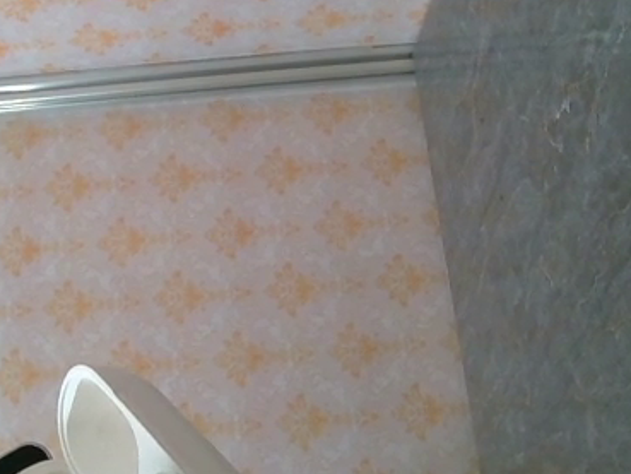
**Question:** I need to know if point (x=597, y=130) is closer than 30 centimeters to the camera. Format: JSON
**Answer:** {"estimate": false}

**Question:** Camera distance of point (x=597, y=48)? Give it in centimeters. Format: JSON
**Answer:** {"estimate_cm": 36.7}

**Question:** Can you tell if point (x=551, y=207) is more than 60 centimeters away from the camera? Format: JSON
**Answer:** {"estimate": false}

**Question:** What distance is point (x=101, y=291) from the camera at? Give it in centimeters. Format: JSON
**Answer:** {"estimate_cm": 73.2}

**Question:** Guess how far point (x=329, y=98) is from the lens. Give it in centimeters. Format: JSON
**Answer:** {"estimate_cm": 81.7}

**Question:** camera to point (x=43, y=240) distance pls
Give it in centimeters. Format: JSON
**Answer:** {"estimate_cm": 74.4}

